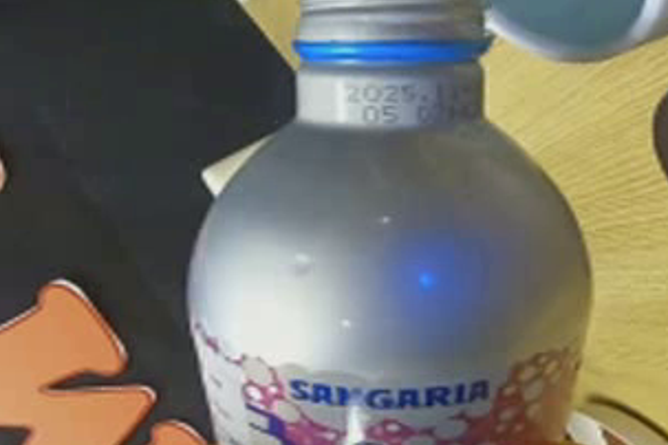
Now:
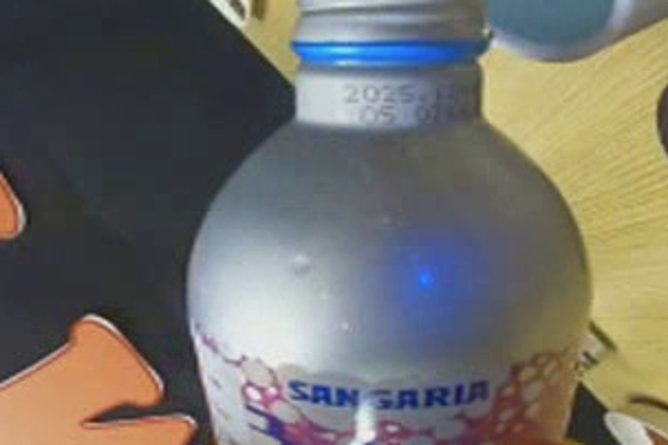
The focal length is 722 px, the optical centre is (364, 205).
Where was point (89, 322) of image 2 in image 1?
[57, 286]
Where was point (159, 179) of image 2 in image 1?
[142, 149]
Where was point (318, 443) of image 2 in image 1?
moved
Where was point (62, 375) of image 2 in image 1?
[26, 338]
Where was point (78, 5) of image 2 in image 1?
out of view
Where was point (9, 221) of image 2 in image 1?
out of view
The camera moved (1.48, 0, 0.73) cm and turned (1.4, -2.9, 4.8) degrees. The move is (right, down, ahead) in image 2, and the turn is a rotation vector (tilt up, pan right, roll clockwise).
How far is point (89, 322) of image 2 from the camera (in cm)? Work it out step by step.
In image 1: (57, 286)
Lens distortion: too large to triangulate
Depth by eye ≈ 69.5 cm
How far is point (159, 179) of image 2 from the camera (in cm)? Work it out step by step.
In image 1: (142, 149)
Lens distortion: too large to triangulate
Depth by eye ≈ 71.8 cm
